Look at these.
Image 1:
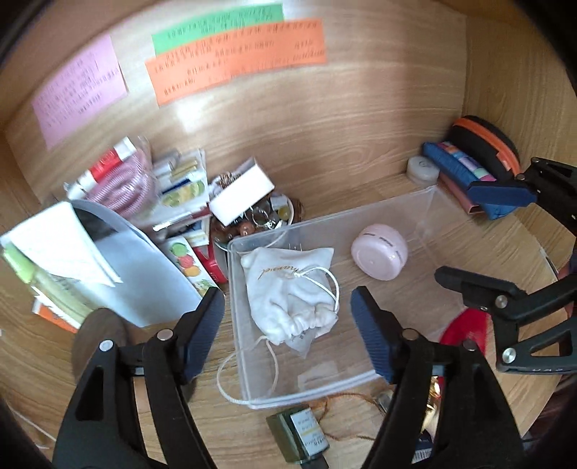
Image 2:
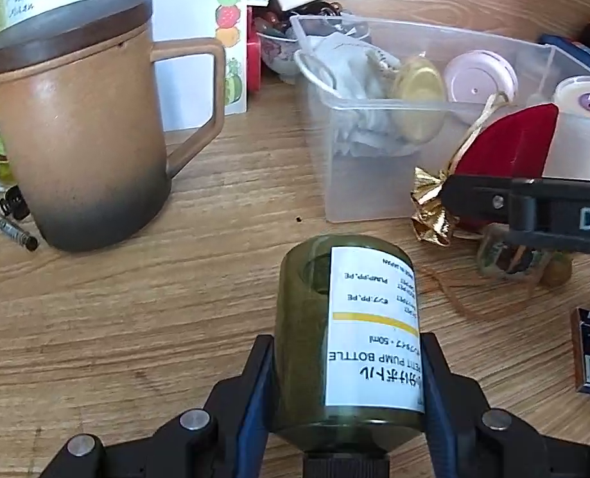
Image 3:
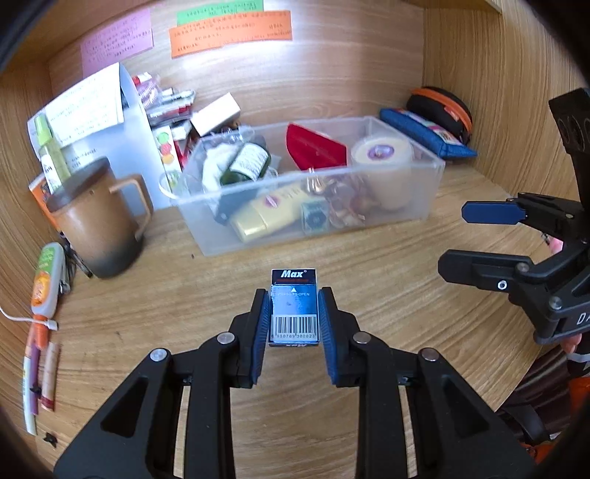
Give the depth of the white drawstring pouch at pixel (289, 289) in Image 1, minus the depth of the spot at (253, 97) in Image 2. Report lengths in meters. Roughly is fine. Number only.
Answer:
-0.12
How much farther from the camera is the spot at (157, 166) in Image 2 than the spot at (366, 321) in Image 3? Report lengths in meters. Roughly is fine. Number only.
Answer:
0.03
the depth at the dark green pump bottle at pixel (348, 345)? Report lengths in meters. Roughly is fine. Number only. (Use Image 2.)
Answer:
0.09
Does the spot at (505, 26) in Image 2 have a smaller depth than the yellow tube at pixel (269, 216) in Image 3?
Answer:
no
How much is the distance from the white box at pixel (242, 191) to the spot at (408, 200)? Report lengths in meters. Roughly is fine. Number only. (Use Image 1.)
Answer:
0.19
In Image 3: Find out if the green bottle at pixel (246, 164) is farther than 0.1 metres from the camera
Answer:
yes
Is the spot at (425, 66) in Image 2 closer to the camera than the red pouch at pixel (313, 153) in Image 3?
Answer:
yes
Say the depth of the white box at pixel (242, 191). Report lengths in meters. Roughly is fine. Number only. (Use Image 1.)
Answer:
0.23
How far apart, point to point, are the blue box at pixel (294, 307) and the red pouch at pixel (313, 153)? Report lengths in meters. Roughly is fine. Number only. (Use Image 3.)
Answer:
0.16
